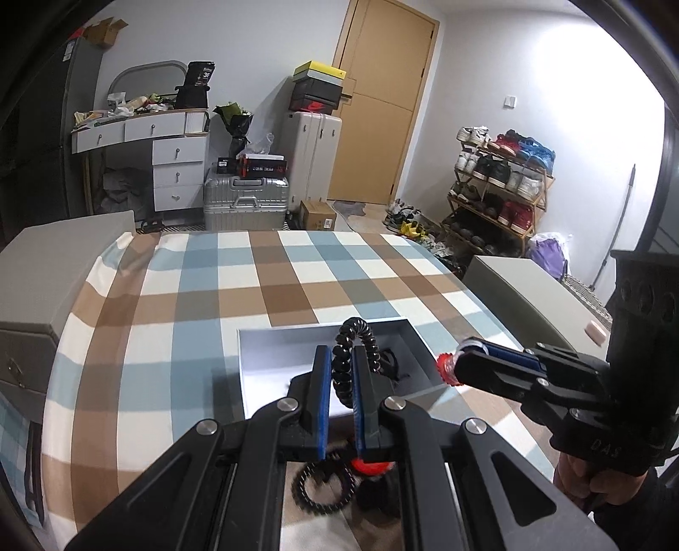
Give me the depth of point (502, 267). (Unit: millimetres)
547mm

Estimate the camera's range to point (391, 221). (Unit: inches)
76.0in

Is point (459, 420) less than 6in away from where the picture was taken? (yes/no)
no

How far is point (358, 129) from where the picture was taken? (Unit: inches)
76.7in

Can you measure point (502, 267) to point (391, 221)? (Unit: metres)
1.462m

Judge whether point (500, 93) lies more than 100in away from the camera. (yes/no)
no

